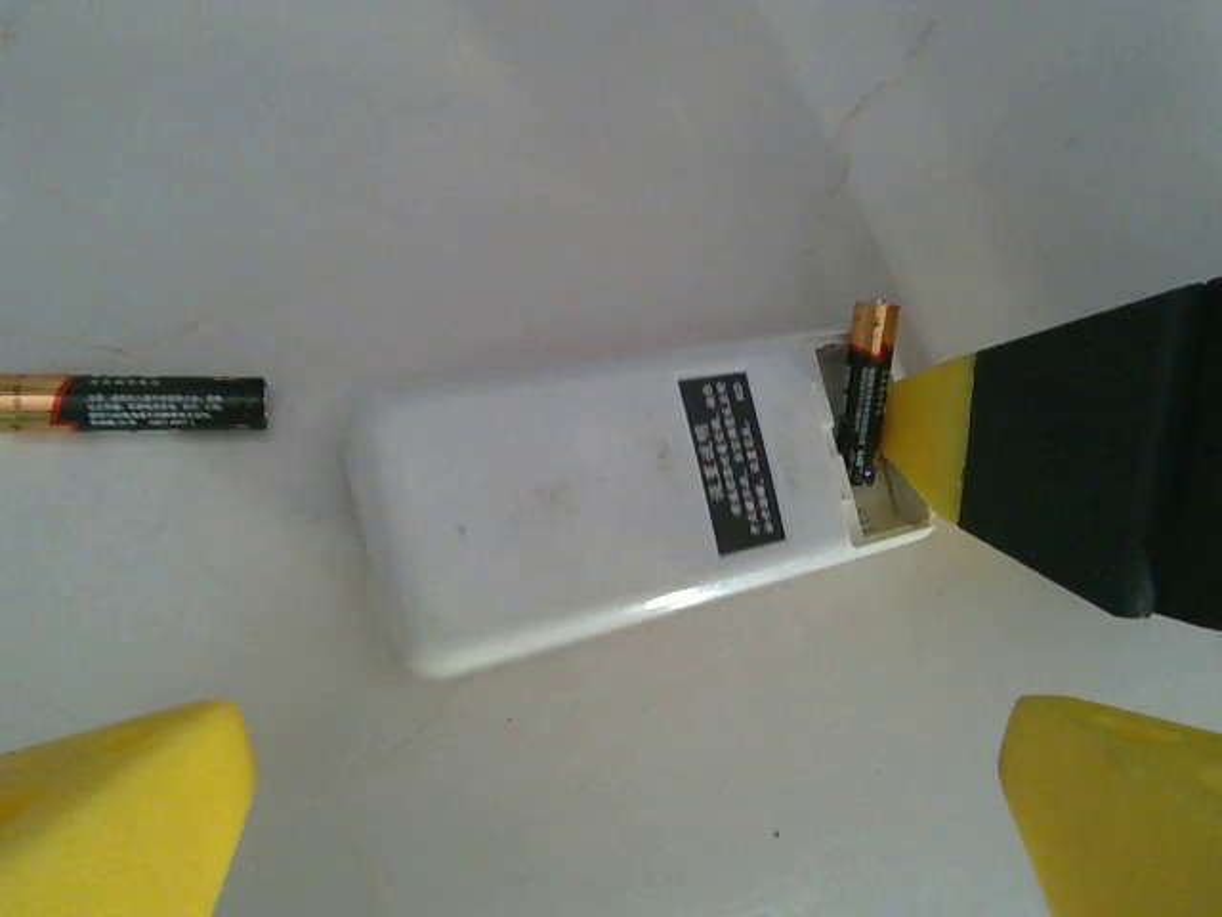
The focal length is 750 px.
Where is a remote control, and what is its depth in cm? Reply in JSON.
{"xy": [554, 516], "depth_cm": 14.3}
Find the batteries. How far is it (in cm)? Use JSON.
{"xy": [151, 404], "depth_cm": 13.1}
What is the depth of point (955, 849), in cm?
18.0
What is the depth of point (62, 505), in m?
0.131
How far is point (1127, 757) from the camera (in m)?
0.072
